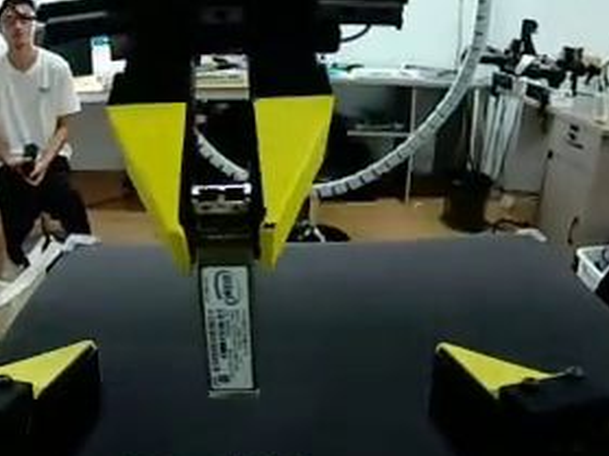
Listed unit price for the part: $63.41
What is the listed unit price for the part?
The listed unit price is $63.41.
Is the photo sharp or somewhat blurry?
Somewhat blurry, low resolution
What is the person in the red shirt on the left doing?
The shirt is white; they're holding something dark.
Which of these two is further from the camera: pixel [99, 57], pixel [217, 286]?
Pixel [99, 57].
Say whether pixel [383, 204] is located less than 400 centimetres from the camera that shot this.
Yes.
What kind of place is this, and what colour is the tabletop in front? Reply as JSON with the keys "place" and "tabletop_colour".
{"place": "indoor lab or workshop", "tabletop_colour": "black"}
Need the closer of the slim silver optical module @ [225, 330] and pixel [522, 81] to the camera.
The slim silver optical module @ [225, 330].
